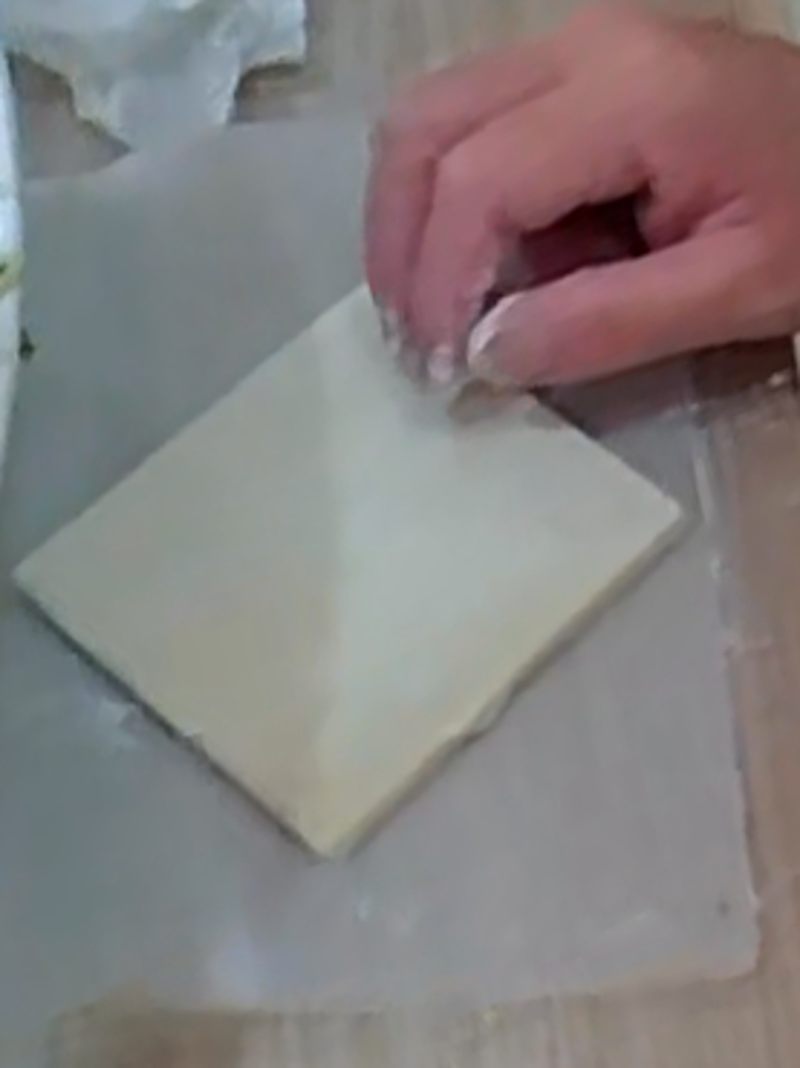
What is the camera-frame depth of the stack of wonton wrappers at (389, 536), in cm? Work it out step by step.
Edge pixels: (186, 739), (534, 396)
Physical span parallel to the image plane ≈ 9.9 cm
Span in the image = √((534 - 186)² + (739 - 396)²) = 489 px
Focal length ≈ 2010 px
Depth = focal length × physical span / span in the image = 2010 × 9.9 / 489 = 40.7 cm
